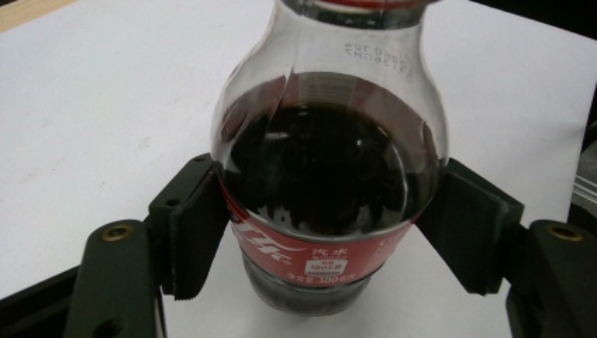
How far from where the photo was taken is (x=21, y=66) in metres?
0.268

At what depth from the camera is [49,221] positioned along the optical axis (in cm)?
19.0

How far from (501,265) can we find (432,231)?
0.023m

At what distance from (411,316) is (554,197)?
0.144 m

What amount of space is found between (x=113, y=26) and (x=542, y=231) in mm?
379

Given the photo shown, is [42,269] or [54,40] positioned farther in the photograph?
[54,40]

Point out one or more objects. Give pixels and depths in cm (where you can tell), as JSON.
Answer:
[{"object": "red label band", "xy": [310, 257]}, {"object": "bottle", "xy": [327, 175], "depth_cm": 7.0}]

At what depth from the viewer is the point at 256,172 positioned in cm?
7.4

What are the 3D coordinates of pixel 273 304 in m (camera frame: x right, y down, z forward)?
(-0.011, 0.062, 0.139)

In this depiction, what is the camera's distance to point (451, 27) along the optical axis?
341 millimetres

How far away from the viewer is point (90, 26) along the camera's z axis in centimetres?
30.7

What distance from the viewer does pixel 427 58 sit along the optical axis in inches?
12.08

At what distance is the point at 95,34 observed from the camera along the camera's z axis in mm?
301

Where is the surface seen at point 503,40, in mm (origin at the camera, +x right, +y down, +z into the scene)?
(223, -141, 330)

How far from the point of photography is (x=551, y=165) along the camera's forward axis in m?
0.236

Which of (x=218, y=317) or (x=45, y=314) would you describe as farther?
(x=218, y=317)

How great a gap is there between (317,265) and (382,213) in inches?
0.94

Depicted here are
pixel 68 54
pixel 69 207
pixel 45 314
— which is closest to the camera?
pixel 45 314
